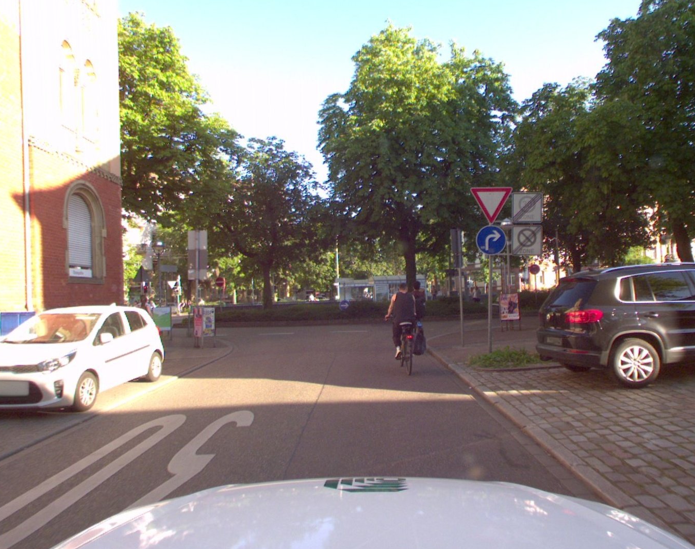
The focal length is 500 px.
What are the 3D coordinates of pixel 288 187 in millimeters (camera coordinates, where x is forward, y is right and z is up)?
(29823, -3446, 5040)

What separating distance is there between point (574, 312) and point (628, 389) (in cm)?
121

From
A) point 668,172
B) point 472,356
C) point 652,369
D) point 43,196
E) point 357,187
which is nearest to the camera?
point 652,369

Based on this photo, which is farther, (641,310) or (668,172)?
(668,172)

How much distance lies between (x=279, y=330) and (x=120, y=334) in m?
13.7

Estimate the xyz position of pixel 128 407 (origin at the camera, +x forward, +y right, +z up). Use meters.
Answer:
(7.44, -3.24, -1.95)

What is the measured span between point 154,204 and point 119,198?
4.54 meters

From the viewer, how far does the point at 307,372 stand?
31.5 ft

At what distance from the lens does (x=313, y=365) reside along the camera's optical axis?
10.5 m

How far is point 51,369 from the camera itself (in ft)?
22.6

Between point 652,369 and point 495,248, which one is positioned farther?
point 495,248

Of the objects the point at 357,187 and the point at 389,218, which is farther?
the point at 389,218

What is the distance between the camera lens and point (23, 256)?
11759 mm

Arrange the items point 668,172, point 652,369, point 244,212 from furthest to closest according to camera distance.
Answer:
1. point 244,212
2. point 668,172
3. point 652,369

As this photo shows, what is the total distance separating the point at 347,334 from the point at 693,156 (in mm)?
13907

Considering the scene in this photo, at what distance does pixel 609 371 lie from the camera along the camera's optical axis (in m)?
6.76

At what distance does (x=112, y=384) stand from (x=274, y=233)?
2225cm

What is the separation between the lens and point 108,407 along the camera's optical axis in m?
7.47

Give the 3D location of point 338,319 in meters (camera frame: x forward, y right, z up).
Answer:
(26.48, -0.46, -2.40)

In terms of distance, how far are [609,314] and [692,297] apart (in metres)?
1.32

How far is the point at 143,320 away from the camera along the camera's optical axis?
9409 mm

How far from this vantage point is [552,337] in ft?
24.2

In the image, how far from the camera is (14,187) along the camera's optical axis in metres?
11.6
